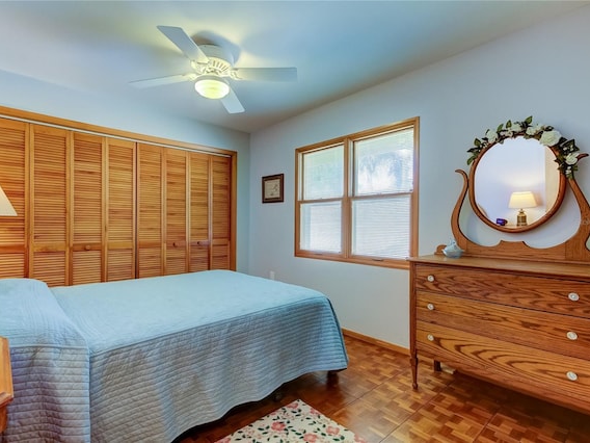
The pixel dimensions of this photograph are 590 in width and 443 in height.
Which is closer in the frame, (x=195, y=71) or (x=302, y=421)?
(x=302, y=421)

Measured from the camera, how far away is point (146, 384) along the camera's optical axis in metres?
1.36

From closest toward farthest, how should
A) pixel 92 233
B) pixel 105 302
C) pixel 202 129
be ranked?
pixel 105 302, pixel 92 233, pixel 202 129

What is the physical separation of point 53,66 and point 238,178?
91.2 inches

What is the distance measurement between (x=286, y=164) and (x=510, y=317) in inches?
111

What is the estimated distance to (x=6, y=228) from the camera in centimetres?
261

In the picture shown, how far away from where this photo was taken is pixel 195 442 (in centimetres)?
160

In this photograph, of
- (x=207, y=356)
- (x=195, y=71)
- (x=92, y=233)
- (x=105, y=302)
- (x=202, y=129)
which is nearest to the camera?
(x=207, y=356)

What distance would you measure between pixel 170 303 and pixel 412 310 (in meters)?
1.65

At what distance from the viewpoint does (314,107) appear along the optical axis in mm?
3485

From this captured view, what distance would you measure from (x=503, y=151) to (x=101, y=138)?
3648 mm

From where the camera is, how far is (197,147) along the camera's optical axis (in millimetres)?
3870

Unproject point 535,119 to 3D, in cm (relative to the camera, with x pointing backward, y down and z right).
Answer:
(-213, -69, 161)

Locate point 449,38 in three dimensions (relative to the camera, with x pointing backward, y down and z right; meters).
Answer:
(-2.24, -1.30, 1.09)

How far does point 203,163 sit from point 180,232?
3.10ft

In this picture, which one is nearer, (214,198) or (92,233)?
(92,233)

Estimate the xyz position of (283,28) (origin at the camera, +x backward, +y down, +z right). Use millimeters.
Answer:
(-2037, -1283, -84)

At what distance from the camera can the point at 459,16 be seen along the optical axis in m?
1.99

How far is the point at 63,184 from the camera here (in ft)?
9.55

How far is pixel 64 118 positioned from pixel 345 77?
2.70 metres

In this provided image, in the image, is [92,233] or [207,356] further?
[92,233]

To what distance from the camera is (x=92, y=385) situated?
3.99 ft

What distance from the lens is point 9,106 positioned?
2.59 metres
